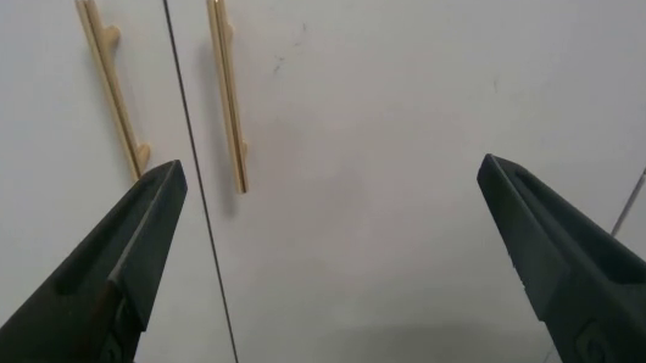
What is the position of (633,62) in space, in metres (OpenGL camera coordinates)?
(0.230, 0.088, -0.299)

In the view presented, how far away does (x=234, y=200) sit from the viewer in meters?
0.346

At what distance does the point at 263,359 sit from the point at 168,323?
0.436 ft

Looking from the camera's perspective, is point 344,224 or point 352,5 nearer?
point 352,5

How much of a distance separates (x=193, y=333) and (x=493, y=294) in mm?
348

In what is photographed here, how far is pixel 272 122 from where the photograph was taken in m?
0.306

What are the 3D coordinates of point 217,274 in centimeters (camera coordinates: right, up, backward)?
(-10.9, -9.6, -40.0)

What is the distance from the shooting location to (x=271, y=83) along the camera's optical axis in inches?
11.33

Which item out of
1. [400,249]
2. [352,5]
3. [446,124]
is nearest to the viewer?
[352,5]

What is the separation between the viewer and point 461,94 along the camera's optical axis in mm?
303

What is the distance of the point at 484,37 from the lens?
0.280 m

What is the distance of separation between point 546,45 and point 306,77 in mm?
172

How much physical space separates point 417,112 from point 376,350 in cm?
32.6

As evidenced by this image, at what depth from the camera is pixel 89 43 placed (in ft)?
0.817

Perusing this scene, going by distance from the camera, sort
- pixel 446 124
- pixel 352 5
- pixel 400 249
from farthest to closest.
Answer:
pixel 400 249 → pixel 446 124 → pixel 352 5

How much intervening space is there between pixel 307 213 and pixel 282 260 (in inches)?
2.58

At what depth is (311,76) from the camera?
287 mm

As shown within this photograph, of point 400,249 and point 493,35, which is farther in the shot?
point 400,249

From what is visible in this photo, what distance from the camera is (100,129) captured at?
0.980 ft

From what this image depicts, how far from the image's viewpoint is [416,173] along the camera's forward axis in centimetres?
34.3

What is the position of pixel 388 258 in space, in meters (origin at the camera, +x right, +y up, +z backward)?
(0.066, -0.078, -0.401)

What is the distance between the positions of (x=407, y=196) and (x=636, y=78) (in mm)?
193
